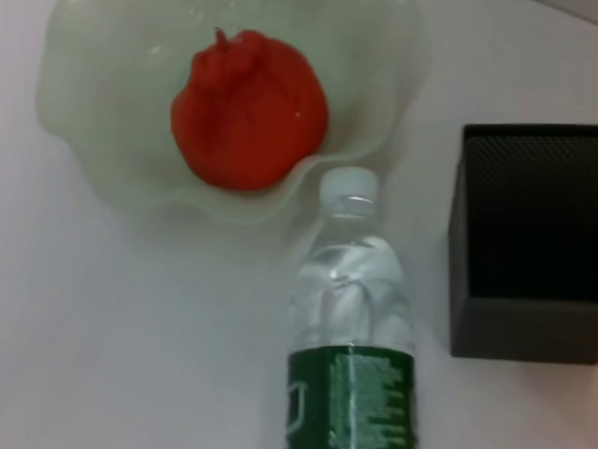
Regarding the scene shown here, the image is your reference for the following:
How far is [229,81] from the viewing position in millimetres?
334

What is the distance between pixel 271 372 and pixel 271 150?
11.7cm

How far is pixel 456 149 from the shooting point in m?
0.371

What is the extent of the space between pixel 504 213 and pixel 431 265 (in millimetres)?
51

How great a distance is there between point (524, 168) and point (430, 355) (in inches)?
4.31

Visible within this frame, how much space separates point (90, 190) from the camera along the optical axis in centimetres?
39.6

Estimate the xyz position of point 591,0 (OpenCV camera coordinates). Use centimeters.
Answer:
(17.5, -13.4, 37.9)

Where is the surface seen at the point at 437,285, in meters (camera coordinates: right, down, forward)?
(0.074, 0.033, 0.340)

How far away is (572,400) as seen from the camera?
1.011 feet

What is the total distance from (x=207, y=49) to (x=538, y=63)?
0.200 m

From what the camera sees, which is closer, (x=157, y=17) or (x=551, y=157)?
(x=551, y=157)

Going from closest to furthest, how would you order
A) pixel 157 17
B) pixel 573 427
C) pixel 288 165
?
pixel 573 427
pixel 288 165
pixel 157 17

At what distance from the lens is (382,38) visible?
0.363 metres

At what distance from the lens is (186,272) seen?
365 mm

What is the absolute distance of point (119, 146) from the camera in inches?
14.54

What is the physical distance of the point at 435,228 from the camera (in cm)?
35.3

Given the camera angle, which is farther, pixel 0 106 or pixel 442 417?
pixel 0 106
